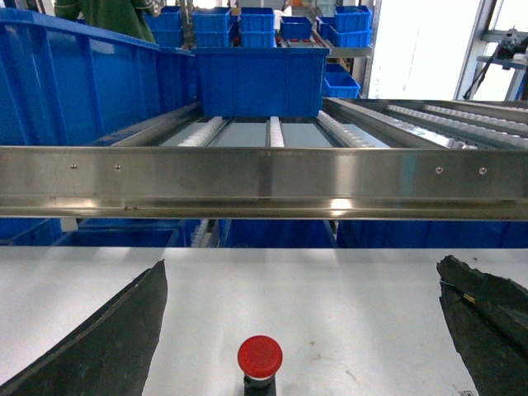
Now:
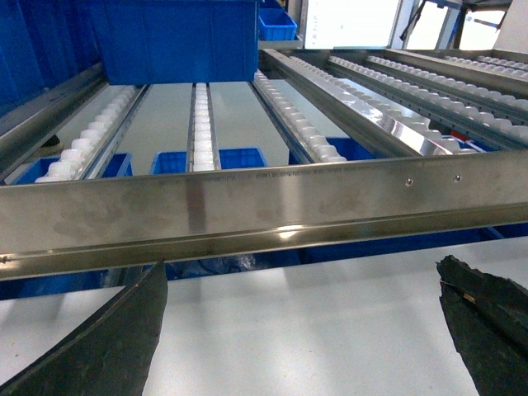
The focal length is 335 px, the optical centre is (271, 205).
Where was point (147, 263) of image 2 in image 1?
[232, 219]
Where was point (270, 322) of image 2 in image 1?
[320, 282]
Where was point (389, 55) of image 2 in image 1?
[445, 105]
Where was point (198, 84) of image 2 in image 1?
[272, 117]
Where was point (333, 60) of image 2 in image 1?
[391, 108]
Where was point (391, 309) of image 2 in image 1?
[427, 286]
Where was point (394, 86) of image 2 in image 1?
[445, 124]
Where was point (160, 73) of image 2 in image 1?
[243, 108]
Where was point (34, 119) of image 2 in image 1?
[156, 129]
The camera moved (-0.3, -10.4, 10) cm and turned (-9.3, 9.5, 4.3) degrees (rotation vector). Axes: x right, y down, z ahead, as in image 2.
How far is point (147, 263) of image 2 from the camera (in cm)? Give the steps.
Same point in image 1: (232, 219)
Lens distortion: small
Without the rotation = (232, 219) rotated by (9.3, -9.5, -4.3) degrees = (173, 169)
Parallax in y = 169 - 263 = -94 px
Pixels from centre = 169 - 205 = -36 px
Depth = (focal length × move down - pixels from centre × move ahead) / parallax = (335 × (-10.4) - (-36) × 10) / (-94) = (-3484 - (-360)) / (-94) = -3124 / (-94) = 33.2 cm
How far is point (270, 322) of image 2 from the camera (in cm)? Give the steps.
Same point in image 1: (320, 282)
Lens distortion: small
Without the rotation = (320, 282) rotated by (9.3, -9.5, -4.3) degrees = (267, 224)
Parallax in y = 224 - 322 = -98 px
Pixels from centre = 224 - 205 = 19 px
Depth = (focal length × move down - pixels from centre × move ahead) / parallax = (335 × (-10.4) - 19 × 10) / (-98) = (-3484 - 190) / (-98) = -3674 / (-98) = 37.5 cm
